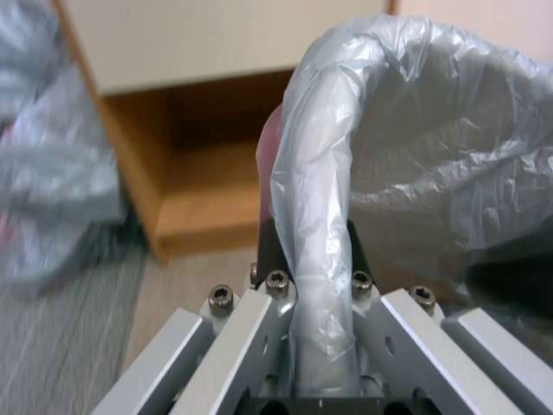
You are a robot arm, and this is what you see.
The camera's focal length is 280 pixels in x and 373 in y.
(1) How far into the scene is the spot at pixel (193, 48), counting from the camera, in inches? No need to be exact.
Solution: I'd estimate 13in.
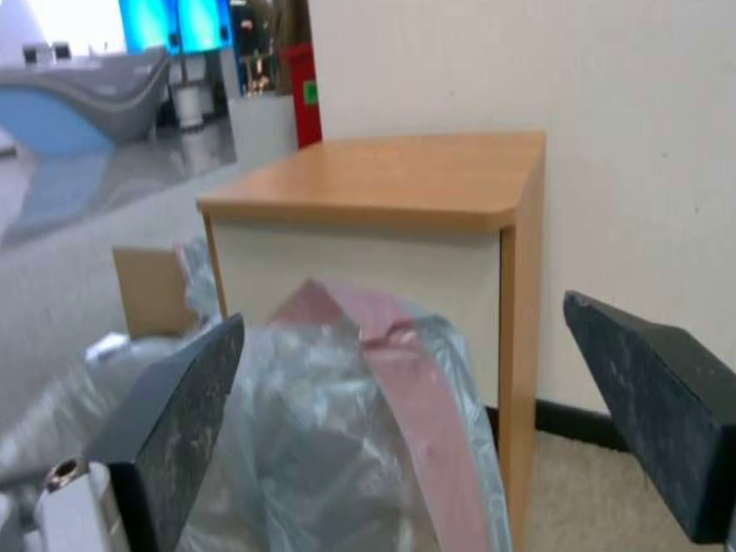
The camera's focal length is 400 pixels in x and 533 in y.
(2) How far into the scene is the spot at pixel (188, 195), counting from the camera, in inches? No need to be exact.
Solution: I'd estimate 103in.
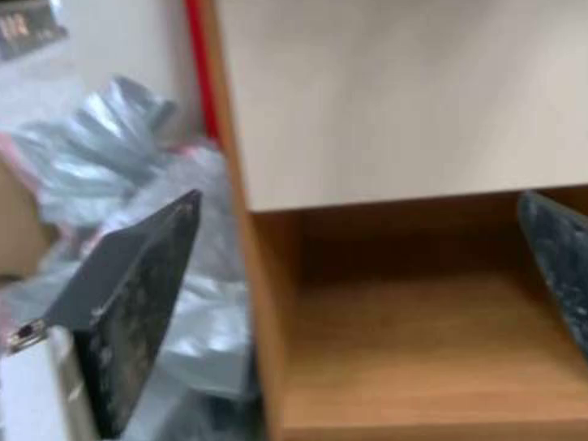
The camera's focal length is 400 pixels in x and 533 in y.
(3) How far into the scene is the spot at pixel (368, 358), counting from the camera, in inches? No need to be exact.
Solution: I'd estimate 19in.
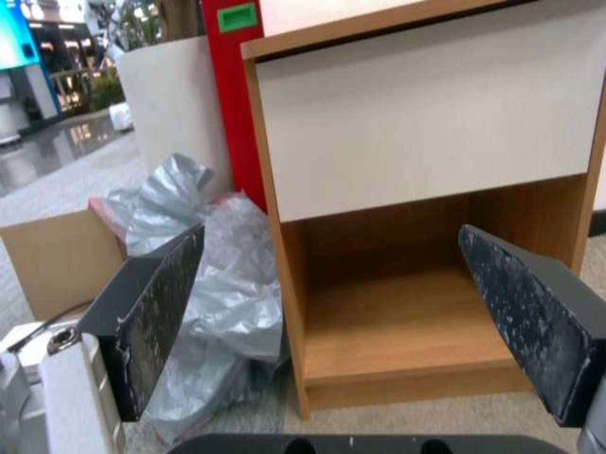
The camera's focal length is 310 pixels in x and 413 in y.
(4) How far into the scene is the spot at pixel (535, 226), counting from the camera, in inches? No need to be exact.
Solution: I'd estimate 18in.
